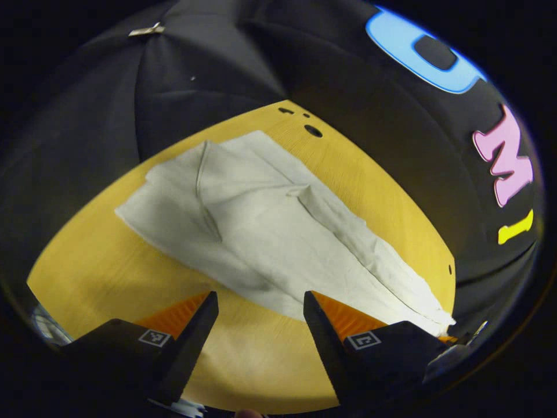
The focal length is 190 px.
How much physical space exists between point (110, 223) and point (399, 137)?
672 millimetres

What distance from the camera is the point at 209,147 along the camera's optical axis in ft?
0.79

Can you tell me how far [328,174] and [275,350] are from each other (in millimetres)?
335

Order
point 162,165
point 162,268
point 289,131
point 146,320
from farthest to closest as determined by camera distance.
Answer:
point 289,131, point 162,165, point 162,268, point 146,320

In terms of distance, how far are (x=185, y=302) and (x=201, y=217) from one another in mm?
105

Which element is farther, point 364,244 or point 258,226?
point 364,244

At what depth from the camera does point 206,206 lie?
7.58 inches

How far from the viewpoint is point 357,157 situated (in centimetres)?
48.6

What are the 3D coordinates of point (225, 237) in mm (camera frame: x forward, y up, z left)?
(185, -34, 54)

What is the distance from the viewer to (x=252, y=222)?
20.9cm

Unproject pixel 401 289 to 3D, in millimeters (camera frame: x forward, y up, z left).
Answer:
(273, -175, -247)

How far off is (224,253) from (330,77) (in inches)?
21.57

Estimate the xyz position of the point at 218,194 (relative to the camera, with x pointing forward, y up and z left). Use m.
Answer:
(0.208, 0.019, 0.070)

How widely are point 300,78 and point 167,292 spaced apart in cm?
62.5

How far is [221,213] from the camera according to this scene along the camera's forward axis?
0.20m

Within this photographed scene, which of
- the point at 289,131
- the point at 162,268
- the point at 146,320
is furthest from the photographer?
the point at 289,131

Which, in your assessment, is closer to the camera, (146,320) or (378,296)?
(146,320)

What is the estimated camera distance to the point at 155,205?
0.16m

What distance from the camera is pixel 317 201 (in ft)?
0.91

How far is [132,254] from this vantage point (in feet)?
0.43

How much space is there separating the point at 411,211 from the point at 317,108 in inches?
19.28

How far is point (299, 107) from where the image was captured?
0.52 m
